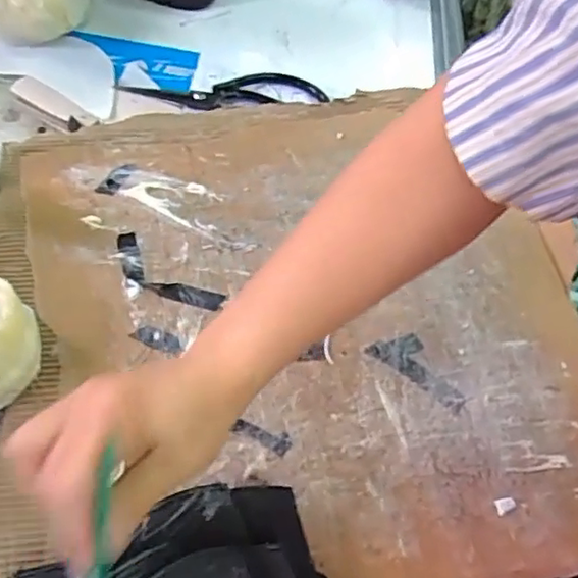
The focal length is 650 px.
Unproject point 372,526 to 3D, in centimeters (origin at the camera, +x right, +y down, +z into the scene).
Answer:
(4.8, 13.9, 39.3)

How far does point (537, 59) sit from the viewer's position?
0.876ft

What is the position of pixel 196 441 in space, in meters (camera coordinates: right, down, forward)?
(-0.042, 0.069, 0.292)

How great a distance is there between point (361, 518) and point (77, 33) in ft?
1.640

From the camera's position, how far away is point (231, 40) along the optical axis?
63.4 cm

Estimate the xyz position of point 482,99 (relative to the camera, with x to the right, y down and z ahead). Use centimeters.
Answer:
(8.5, -8.4, 29.4)

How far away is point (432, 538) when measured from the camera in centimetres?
39.7

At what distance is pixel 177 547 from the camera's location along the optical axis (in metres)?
0.335

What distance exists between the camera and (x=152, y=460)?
0.286 m

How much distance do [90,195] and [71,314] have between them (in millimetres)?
105

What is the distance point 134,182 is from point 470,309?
26.9 centimetres

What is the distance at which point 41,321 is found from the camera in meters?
0.415

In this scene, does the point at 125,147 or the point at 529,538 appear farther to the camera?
the point at 125,147

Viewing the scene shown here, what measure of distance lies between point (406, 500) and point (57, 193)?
12.89 inches

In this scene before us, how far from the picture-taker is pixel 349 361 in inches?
17.46

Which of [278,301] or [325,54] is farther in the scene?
[325,54]

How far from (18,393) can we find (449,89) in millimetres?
298

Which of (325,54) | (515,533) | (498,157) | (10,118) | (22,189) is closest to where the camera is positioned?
(498,157)

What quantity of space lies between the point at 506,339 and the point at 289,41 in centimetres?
36.7

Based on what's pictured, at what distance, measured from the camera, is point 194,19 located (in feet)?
2.111

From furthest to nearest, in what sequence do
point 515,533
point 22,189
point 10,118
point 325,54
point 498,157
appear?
1. point 325,54
2. point 10,118
3. point 22,189
4. point 515,533
5. point 498,157

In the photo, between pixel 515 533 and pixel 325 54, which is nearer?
pixel 515 533

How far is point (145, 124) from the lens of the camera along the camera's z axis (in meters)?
0.531
